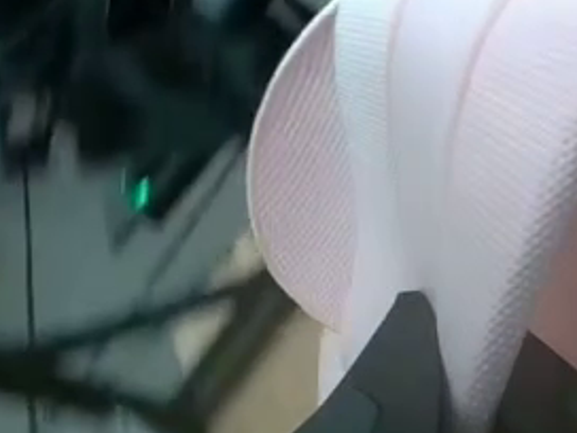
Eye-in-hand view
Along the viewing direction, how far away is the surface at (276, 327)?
That's 78.7cm.

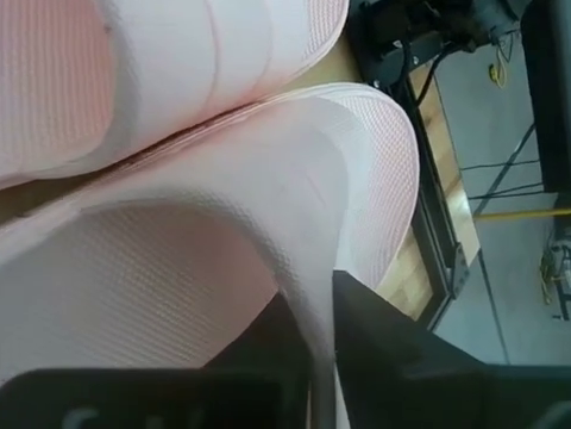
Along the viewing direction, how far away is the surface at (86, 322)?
That's 14.9cm.

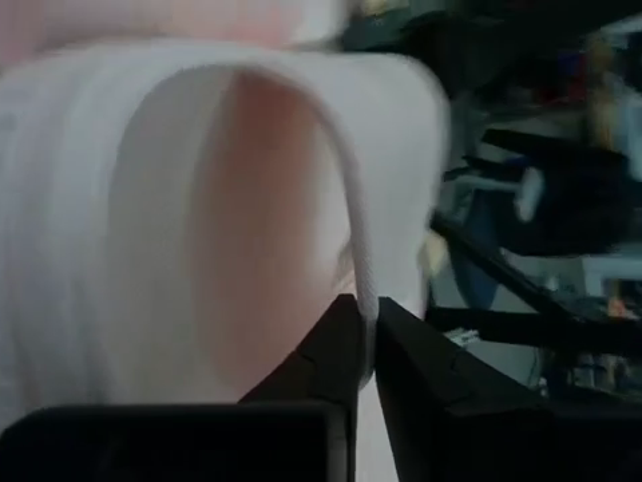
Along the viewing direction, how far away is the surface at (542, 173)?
That's 189.5cm.

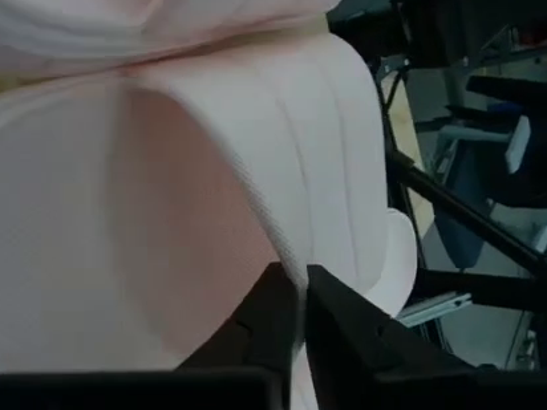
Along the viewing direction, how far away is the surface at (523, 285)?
That's 55.5cm.

